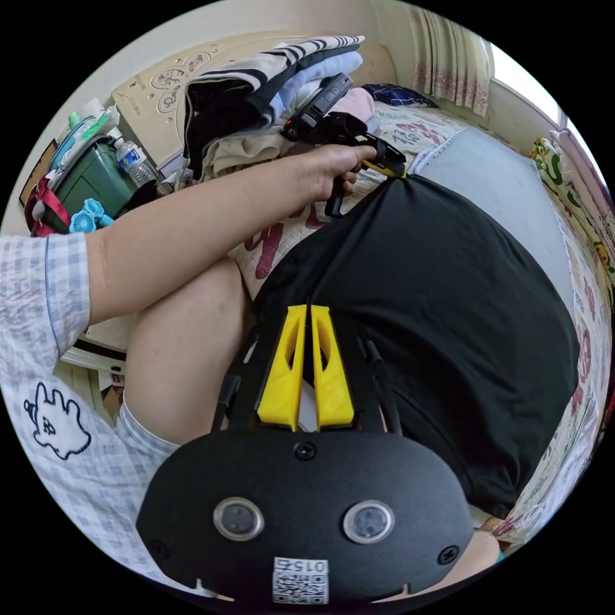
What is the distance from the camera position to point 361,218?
0.716 ft

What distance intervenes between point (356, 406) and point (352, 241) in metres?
0.19

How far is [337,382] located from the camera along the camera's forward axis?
0.07m

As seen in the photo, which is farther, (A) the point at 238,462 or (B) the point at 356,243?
(B) the point at 356,243

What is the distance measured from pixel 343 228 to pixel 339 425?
23.0 centimetres

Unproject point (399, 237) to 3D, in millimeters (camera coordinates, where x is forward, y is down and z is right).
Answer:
(200, -95, 121)

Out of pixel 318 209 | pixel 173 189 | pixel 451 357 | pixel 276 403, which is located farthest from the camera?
pixel 173 189

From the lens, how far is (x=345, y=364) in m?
0.08

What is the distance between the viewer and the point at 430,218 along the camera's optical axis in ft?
0.67

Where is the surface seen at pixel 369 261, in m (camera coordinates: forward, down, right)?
(0.195, -0.059, 0.076)

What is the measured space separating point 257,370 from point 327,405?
34 mm

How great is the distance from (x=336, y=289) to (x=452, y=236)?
0.19 meters

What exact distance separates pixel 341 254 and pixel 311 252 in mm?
38

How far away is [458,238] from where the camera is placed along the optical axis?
18.4 centimetres

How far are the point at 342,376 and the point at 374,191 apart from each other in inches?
11.79

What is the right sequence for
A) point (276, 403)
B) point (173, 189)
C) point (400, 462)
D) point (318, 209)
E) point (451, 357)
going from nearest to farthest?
point (400, 462)
point (276, 403)
point (451, 357)
point (318, 209)
point (173, 189)

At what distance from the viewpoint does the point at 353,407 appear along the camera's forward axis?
0.06 m

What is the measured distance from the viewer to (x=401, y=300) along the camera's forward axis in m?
0.17

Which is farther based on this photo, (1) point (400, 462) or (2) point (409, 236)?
(2) point (409, 236)

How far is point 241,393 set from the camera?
67 millimetres

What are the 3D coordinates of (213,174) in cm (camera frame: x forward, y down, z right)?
(37.8, -38.2, -24.9)

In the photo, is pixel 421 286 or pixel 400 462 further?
pixel 421 286

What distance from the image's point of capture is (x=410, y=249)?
0.19m
